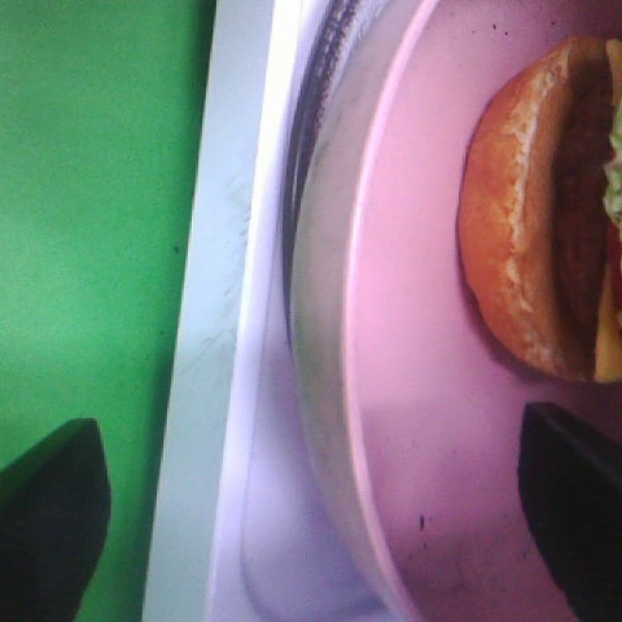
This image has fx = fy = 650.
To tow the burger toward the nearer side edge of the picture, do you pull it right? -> Yes.
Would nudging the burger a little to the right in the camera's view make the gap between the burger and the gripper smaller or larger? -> Larger.
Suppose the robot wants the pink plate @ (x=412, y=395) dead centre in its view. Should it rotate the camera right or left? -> Right.
